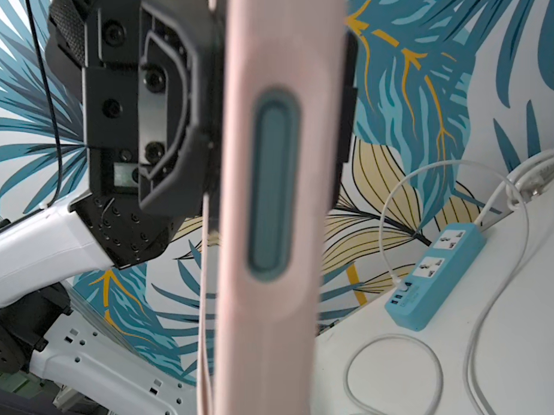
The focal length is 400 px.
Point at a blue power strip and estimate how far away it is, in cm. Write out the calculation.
Location: (417, 297)
Edges: (398, 325), (471, 224)
Size in the image = √((471 - 398)² + (325 - 224)²) = 125 px
Real size ≈ 16.7 cm
Depth = focal length × real size / size in the image = 400 × 16.7 / 125 = 53.4 cm
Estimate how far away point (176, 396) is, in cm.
44.5
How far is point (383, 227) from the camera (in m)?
0.668
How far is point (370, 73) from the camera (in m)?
0.572
